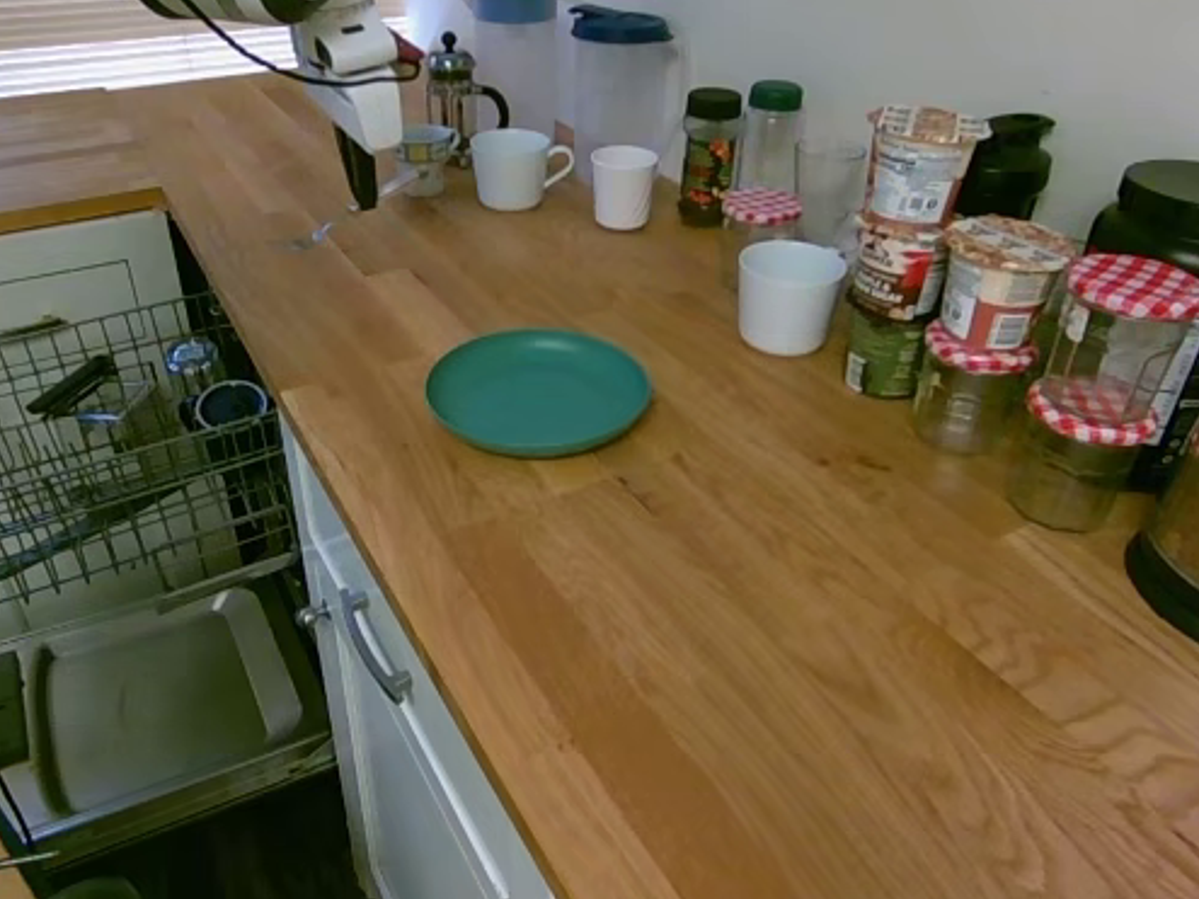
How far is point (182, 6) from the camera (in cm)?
81.5
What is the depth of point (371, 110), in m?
0.88
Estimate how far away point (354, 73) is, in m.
0.87
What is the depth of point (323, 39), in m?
0.86
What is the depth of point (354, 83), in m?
0.87
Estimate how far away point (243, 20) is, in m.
0.81
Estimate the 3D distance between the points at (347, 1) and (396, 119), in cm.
11.3
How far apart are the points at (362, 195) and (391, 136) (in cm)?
13.1
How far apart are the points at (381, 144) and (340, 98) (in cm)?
6.9
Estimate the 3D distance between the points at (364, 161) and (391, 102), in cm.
11.7
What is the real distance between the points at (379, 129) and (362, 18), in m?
0.10
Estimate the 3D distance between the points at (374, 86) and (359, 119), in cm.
3.4
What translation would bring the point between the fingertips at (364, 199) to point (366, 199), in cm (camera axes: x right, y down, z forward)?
0.5, 0.2, -1.1
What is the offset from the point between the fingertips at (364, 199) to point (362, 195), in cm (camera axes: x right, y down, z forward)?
0.1, -0.1, -1.9
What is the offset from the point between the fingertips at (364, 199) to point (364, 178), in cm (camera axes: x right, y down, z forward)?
0.6, -1.6, -3.3
